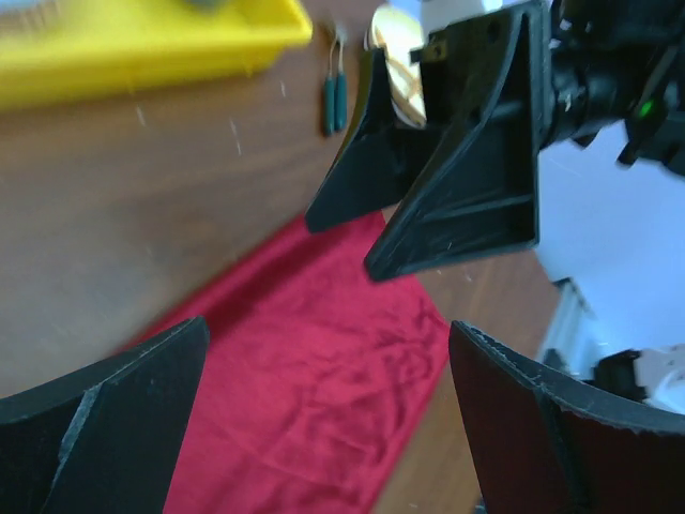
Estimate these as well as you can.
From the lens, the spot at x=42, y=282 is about 254 mm away.
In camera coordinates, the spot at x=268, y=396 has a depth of 326 mm.
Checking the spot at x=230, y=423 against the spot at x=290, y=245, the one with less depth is the spot at x=230, y=423.
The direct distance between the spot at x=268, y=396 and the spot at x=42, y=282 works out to 172 mm.
